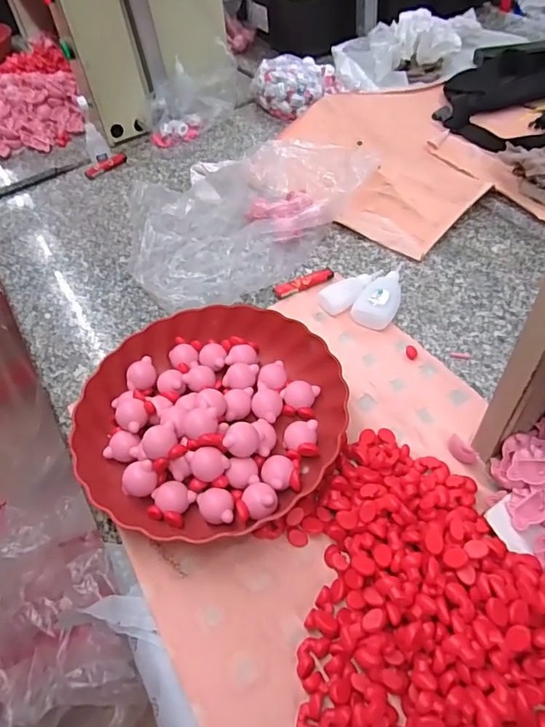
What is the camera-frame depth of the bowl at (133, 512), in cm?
46.0
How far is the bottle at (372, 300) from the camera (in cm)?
55.7
